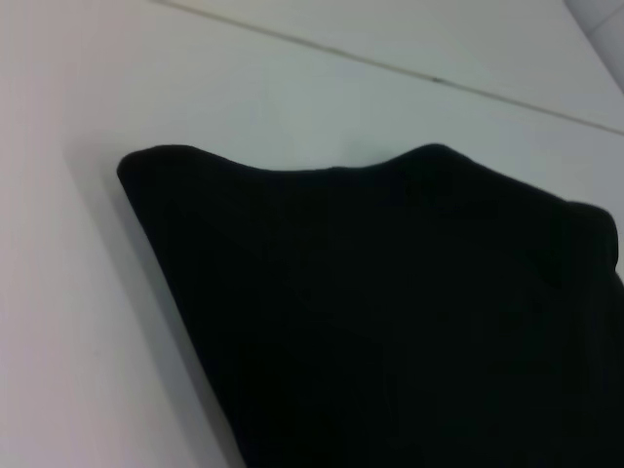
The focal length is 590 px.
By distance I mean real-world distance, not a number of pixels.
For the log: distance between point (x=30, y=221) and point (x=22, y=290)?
Approximately 2.5 centimeters
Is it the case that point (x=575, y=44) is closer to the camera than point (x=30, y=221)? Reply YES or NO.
NO
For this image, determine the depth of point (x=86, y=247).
Approximately 20.3 centimeters
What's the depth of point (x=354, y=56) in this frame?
Approximately 39.1 centimeters
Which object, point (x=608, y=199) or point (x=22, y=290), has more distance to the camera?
Point (x=608, y=199)
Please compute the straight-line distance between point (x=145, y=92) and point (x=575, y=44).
Approximately 67.5 centimeters
